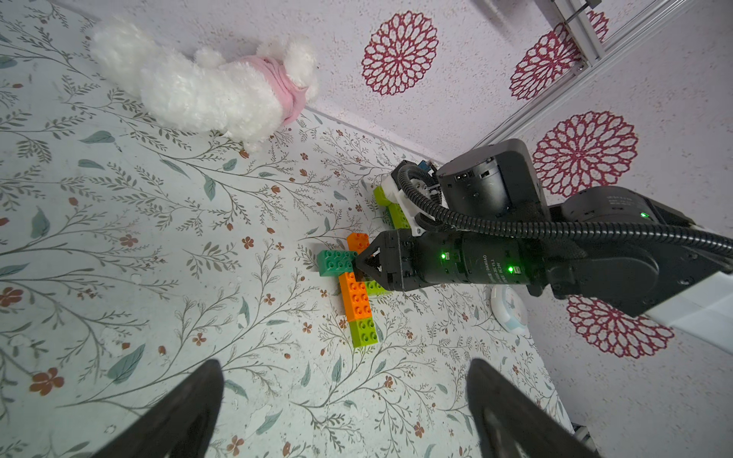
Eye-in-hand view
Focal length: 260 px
Would you say point (535, 189) is behind point (115, 197), depth-wise, from the camera's view? (yes/no) No.
In this image, is point (643, 425) over 110 cm away from the camera? (yes/no) No.
Check whether the distance from the camera to point (589, 311) is below 130 cm. (yes/no) Yes.
